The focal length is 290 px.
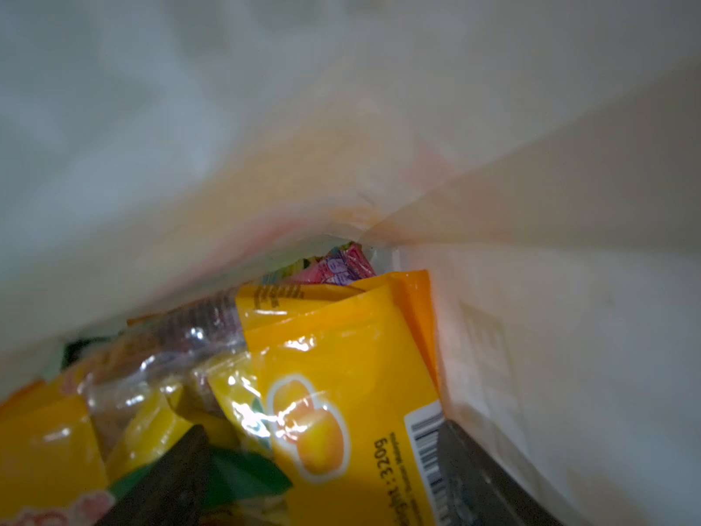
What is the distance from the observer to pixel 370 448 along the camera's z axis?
0.10m

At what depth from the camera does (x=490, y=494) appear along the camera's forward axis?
0.217 feet

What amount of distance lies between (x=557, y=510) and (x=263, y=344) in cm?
10.6

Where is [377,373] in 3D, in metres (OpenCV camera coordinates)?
(0.008, 0.034, 0.097)

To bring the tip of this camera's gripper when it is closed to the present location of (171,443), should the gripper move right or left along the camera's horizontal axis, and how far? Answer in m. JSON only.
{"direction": "left", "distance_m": 0.048}

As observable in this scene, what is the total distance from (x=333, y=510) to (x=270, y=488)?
21 mm

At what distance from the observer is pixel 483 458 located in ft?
0.24

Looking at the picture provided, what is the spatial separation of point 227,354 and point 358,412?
4.6cm

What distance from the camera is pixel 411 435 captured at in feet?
0.32

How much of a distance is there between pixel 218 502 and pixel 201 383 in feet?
0.11

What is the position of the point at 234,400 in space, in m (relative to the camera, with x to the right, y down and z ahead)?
(-0.038, 0.041, 0.092)

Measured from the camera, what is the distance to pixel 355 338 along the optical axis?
0.10 m

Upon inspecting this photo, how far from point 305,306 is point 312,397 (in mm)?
27

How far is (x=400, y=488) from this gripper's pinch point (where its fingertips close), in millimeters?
30

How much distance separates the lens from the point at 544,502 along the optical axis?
0.335ft

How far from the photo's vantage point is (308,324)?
9.5cm

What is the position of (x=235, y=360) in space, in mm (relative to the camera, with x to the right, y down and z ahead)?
(-38, 30, 93)

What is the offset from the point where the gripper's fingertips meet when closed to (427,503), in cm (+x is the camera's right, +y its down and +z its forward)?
(3.4, 2.2, 0.4)

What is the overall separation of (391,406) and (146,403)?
3.15 inches

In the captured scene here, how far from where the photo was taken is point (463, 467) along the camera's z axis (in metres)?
0.08

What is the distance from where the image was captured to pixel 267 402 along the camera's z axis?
0.301ft
